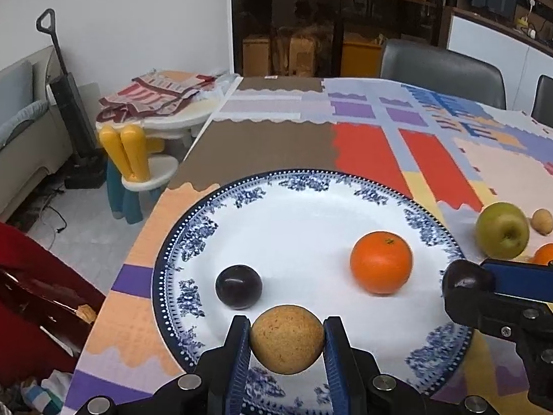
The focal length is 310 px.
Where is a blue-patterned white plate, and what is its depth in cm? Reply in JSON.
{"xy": [305, 207], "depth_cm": 25.1}
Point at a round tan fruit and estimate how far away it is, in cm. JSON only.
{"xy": [287, 346], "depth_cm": 10.0}
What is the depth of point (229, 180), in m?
0.28
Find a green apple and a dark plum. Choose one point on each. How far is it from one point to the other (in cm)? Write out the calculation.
Green apple: pixel (502, 230), depth ≈ 19.5 cm
Dark plum: pixel (239, 286), depth ≈ 17.2 cm
Difference across the image ≈ 19.6 cm
Depth difference = 19.5 − 17.2 = 2.3 cm
Distance = √(difference across the image² + depth difference²) = √(19.6² + 2.3²) = 19.7 cm
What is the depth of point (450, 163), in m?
0.33
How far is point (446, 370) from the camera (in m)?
0.14
